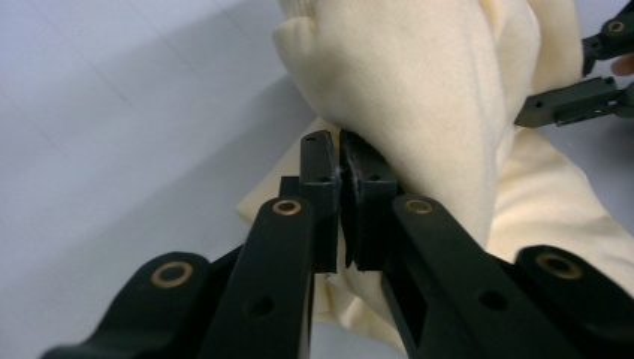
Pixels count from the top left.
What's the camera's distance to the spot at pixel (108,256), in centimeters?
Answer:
about 12.1 centimeters
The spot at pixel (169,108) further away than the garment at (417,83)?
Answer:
yes
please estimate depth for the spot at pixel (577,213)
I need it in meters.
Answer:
about 0.164 meters
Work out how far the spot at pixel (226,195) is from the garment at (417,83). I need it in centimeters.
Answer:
about 9.4 centimeters
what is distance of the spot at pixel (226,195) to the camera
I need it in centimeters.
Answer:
about 13.9 centimeters
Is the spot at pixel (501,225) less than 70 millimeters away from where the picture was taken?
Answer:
no
